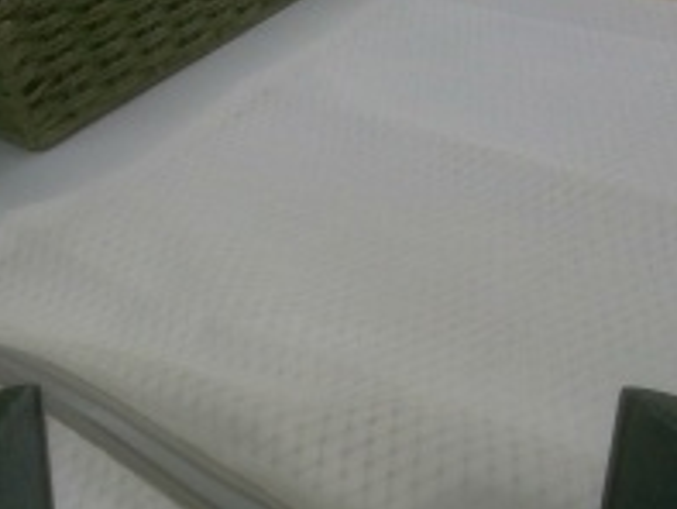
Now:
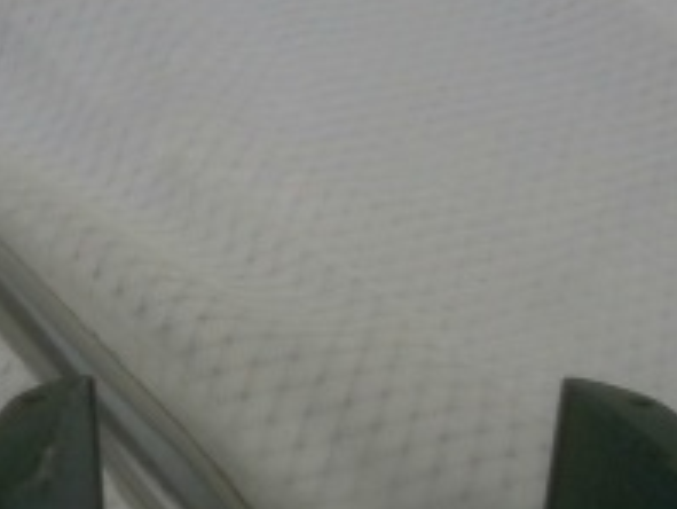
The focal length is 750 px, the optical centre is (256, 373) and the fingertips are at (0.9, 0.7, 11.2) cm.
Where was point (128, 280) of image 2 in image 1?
[199, 395]
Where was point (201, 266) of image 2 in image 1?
[247, 381]
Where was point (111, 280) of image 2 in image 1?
[187, 398]
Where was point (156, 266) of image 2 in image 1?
[217, 383]
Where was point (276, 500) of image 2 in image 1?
out of view
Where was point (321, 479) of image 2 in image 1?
[363, 493]
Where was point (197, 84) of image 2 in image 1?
[220, 269]
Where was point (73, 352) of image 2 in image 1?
[167, 452]
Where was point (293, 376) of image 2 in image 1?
[329, 430]
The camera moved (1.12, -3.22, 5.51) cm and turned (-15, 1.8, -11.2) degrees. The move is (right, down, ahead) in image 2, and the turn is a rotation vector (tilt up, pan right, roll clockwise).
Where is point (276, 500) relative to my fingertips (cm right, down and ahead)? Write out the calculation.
Match in image 1: out of view, so can't triangulate
Depth by eye: about 14.7 cm
Right of the camera = (x - centre x) * depth / focal length = (276 - 256) * 14.7 / 750 = 0.4 cm
Down from the camera = (y - centre y) * depth / focal length = (500 - 373) * 14.7 / 750 = 2.5 cm
Offset = (right, down, depth) - fingertips = (0.4, 2.5, 14.7) - (0.9, 0.7, 11.2) = (-0.5, 1.8, 3.5) cm
Between the fingers? no
